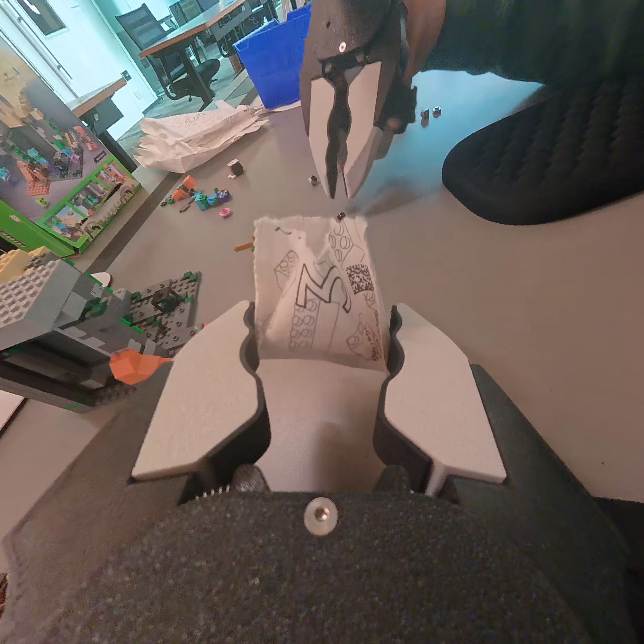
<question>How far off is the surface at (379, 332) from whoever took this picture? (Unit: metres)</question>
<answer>0.106</answer>
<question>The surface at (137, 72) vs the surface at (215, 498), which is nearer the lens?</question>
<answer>surface at (215, 498)</answer>
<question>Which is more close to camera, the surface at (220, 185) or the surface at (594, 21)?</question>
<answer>surface at (594, 21)</answer>
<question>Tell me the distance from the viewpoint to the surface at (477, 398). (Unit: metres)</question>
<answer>0.077</answer>
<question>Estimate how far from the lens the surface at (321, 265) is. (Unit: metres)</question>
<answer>0.097</answer>
